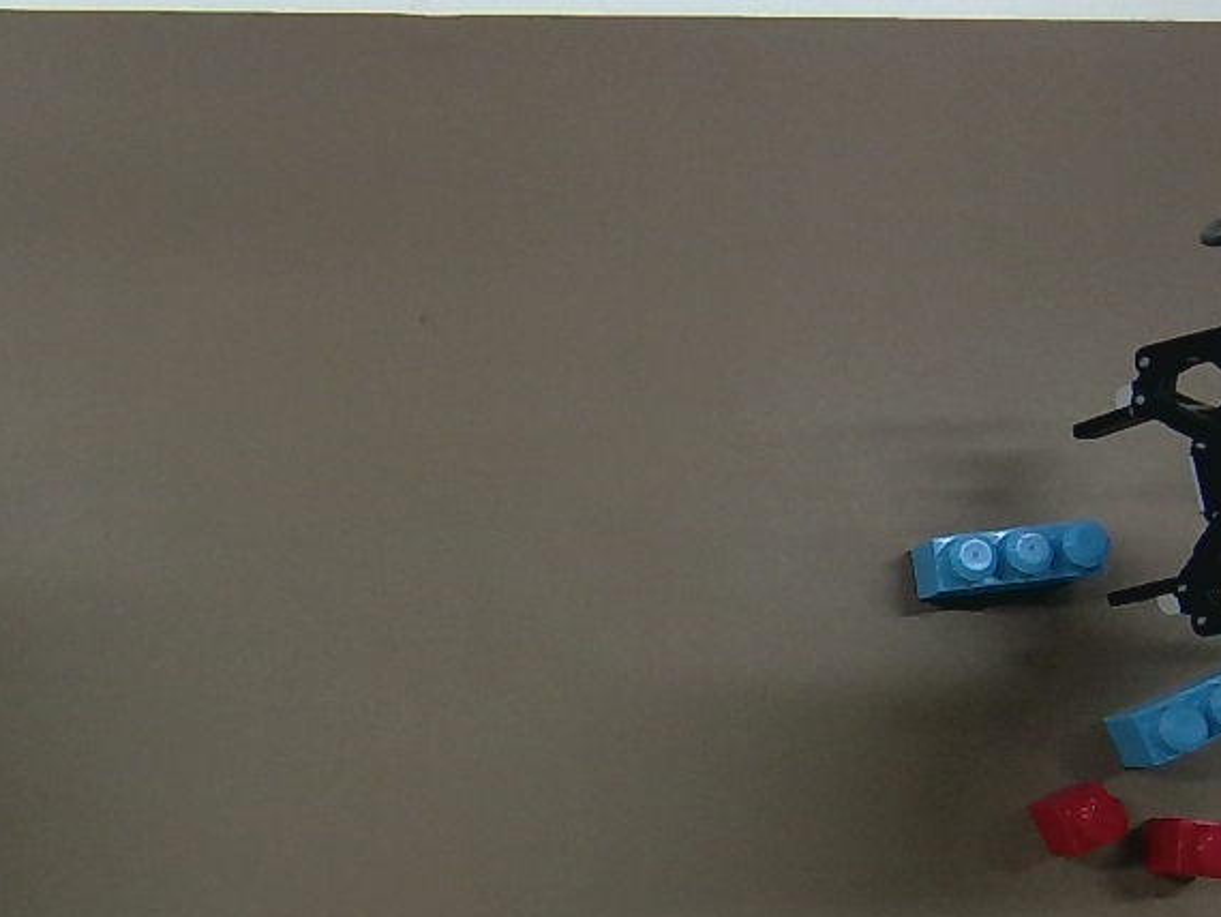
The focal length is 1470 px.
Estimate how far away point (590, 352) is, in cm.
88.1
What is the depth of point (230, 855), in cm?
84.8
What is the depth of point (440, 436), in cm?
87.7
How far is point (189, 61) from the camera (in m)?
0.892
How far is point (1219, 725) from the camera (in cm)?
80.0
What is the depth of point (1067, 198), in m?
0.887
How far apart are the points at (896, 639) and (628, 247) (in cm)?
28.3
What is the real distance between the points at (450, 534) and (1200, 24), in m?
0.558
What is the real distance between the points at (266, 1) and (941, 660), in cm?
56.9
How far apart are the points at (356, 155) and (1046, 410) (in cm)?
44.1
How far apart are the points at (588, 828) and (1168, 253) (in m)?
0.492
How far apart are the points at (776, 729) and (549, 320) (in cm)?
27.7
